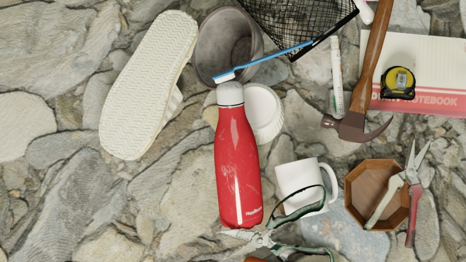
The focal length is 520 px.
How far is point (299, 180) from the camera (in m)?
0.844
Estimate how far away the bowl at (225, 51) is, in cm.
88.7
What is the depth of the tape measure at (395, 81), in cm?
92.3
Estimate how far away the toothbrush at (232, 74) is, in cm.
81.0
